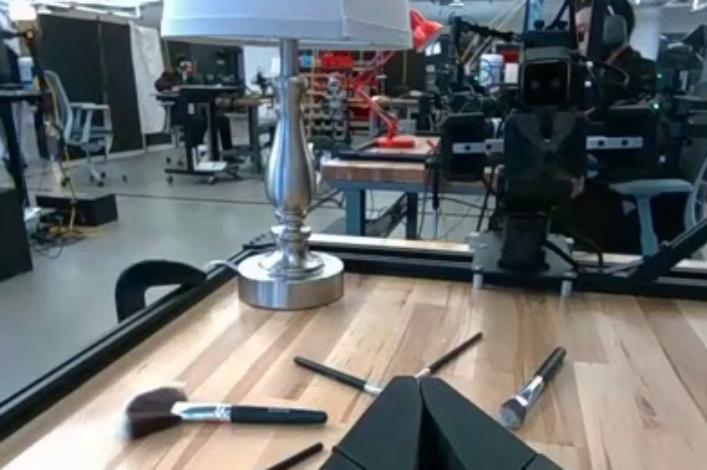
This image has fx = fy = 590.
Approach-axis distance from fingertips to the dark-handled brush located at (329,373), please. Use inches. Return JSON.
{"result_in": 12.6}
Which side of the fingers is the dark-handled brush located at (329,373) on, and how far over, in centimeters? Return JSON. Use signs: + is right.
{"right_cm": -4.5}
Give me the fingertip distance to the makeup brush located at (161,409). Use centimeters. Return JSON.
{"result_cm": 34.3}
